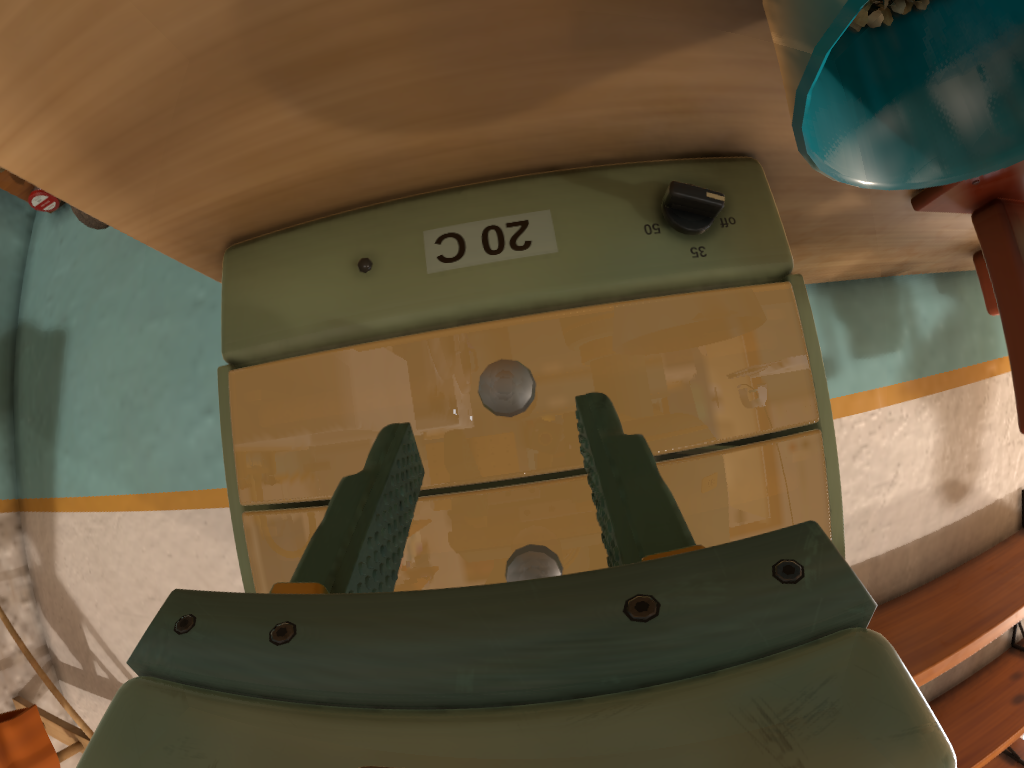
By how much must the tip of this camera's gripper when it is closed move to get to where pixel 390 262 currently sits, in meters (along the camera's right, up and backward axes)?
(-0.052, 0.073, -0.062)

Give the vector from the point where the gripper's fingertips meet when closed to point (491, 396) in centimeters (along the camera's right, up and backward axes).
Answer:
(-0.2, 1.2, -1.7)

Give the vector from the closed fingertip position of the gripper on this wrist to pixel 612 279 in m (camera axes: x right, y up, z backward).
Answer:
(0.050, 0.063, -0.054)

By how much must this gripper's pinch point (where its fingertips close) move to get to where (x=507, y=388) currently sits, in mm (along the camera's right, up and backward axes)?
(3, 15, -16)

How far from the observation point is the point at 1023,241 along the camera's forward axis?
0.668ft

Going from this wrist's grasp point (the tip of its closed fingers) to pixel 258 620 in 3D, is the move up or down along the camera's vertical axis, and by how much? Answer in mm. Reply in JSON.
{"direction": "down", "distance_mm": 20}

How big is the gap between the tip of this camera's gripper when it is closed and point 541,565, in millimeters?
51

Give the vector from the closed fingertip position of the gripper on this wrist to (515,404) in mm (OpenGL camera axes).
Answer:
(6, 9, -17)

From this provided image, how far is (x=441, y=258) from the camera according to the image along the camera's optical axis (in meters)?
0.211

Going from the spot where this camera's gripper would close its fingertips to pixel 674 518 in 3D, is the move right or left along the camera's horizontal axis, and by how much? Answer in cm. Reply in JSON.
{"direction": "right", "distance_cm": 3.6}

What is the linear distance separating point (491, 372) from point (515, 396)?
1.2 centimetres

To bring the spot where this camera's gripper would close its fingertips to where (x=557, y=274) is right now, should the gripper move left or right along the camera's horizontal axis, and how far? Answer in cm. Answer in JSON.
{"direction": "right", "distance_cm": 2.5}

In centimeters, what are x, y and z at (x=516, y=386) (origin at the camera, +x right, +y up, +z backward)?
(0.2, -0.1, -16.8)

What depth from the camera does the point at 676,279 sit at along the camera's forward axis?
20.5cm

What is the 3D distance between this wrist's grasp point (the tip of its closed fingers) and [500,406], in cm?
1.9

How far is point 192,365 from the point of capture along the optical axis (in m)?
0.538

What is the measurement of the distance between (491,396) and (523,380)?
1.3 centimetres

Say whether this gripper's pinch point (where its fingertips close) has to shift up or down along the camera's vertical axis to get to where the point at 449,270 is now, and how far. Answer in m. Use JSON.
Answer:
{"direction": "up", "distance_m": 0.068}

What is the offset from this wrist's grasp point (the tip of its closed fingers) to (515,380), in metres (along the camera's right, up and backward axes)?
(0.006, 0.018, -0.016)
